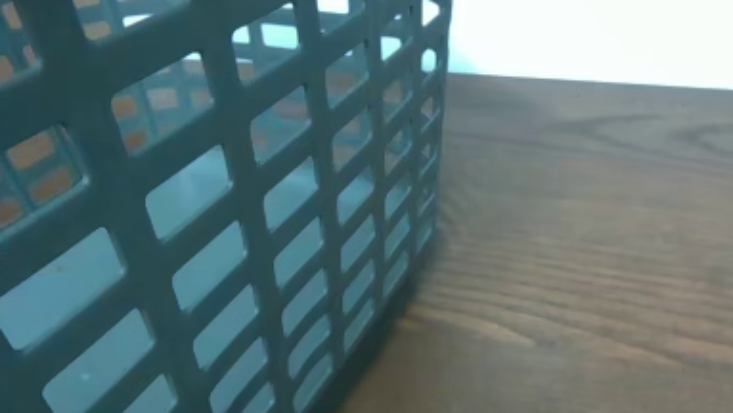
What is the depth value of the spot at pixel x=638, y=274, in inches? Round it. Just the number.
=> 14
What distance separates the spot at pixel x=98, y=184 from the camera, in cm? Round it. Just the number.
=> 13
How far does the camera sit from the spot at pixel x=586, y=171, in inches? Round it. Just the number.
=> 17
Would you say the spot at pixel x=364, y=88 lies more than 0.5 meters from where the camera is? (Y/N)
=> N
